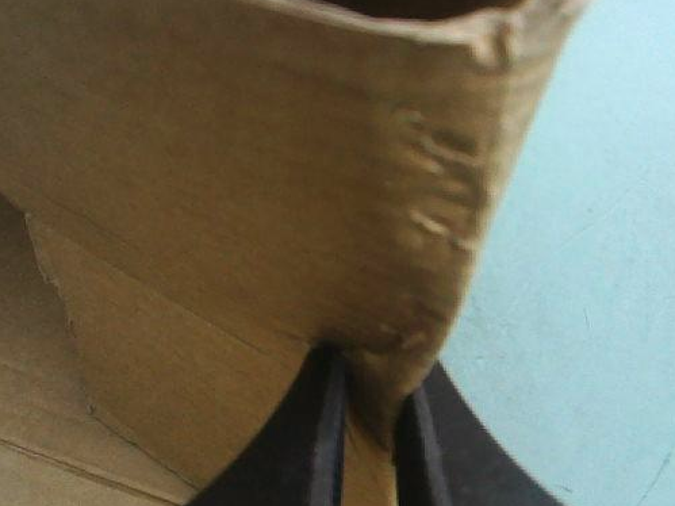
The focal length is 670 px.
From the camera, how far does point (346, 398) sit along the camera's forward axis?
0.114 meters

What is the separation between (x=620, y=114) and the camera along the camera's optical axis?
0.320 m

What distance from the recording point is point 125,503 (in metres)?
0.205

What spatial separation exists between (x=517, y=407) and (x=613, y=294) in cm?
6.6

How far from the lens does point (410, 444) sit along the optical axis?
0.321 feet

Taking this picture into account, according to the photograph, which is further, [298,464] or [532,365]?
[532,365]

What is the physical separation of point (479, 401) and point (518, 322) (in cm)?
3.7

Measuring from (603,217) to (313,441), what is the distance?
231 millimetres

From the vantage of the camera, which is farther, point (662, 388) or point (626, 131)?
point (626, 131)

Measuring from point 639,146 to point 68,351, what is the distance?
258 mm

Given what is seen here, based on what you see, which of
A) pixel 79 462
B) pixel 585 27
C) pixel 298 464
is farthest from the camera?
pixel 585 27

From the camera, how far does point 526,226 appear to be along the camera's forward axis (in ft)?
0.908

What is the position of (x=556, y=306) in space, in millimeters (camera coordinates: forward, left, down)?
(256, -84, 21)

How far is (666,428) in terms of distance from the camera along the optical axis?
9.10 inches

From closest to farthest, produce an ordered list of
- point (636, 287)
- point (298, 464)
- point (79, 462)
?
point (298, 464), point (79, 462), point (636, 287)

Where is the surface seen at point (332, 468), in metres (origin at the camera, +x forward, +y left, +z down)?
(0.083, 0.001, 0.026)

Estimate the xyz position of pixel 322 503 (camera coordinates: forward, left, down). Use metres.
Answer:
(0.074, 0.002, 0.027)

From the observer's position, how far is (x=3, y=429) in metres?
0.215

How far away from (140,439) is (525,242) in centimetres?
16.2

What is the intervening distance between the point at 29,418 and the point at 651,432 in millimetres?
204

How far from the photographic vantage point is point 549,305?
25.6cm

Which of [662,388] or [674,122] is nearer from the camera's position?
[662,388]

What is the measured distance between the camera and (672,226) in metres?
0.282
